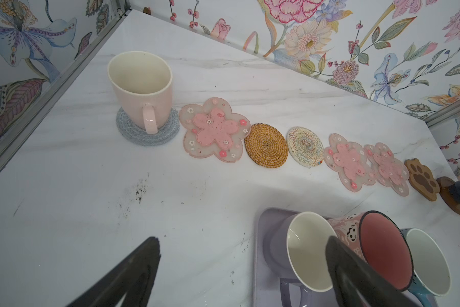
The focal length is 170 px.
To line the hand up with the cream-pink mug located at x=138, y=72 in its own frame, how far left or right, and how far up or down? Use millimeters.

The alignment correction needed for the cream-pink mug located at x=138, y=72 in the gripper's frame is 162 mm to the left and 68 mm up.

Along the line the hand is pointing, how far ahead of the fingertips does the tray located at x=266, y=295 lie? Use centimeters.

7.9 cm or so.

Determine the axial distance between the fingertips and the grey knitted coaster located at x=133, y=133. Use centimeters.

Looks like 22.6 cm.

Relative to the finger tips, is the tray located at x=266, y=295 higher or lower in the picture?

In the picture, the tray located at x=266, y=295 appears lower than the finger tips.

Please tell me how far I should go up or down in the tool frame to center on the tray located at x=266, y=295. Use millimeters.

The up/down offset of the tray located at x=266, y=295 from the tool axis, in the tool frame, is 216 mm down.

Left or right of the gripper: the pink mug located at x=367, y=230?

Going by the photo, right.

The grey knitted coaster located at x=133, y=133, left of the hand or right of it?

Left, no doubt.

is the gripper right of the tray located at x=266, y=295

no

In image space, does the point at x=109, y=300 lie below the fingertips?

Yes.

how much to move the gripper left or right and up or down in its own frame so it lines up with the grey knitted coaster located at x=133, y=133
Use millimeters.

To line the gripper up with the grey knitted coaster located at x=133, y=133 in its own frame, it should move 190 mm to the left and 26 mm down.

